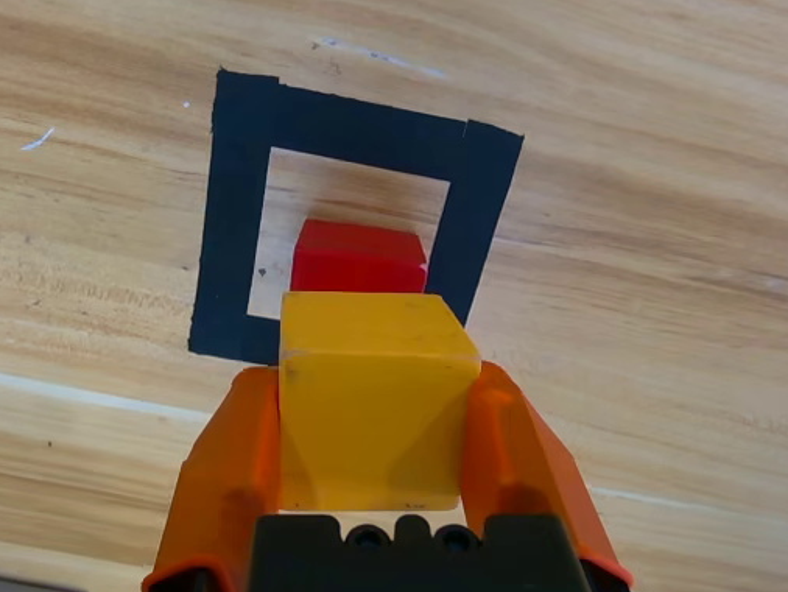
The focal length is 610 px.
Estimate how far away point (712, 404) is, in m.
0.24
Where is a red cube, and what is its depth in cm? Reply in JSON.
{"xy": [358, 256], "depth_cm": 18.4}
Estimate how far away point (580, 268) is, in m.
0.22
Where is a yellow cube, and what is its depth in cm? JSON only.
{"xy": [372, 405], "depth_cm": 12.8}
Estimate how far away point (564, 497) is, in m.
0.10
